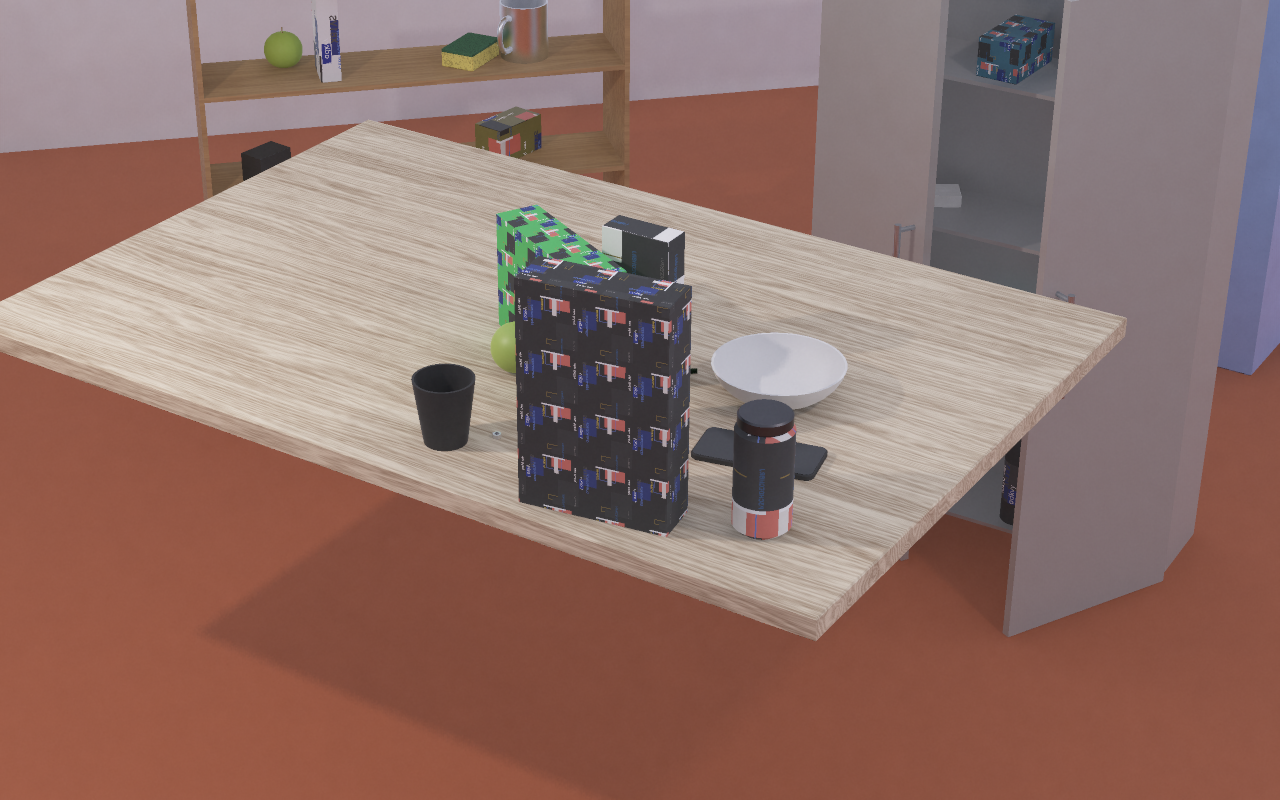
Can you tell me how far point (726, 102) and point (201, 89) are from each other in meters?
1.920

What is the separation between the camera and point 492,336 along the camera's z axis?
9.765ft

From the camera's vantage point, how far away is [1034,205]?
382.5 centimetres

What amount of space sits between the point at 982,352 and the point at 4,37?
120.01 inches

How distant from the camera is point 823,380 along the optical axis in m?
2.849

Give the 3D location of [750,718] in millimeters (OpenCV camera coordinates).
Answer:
(165, 475, 3456)

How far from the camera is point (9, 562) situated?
12.531 ft

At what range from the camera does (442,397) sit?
2.669 metres

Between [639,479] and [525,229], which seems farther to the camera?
[525,229]

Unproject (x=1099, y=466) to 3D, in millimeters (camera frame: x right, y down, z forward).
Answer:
(710, 103, 3584)

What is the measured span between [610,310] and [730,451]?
0.328 m

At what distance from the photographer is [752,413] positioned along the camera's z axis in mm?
2500

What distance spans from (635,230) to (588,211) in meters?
0.501

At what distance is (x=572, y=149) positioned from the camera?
4.348 m

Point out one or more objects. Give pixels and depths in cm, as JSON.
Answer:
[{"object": "jar", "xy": [763, 469], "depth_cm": 249.9}, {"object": "cup", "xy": [444, 404], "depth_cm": 267.5}]

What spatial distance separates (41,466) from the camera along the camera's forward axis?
13.437 feet

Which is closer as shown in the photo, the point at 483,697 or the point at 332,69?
the point at 483,697

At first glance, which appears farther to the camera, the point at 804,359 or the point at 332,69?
the point at 332,69
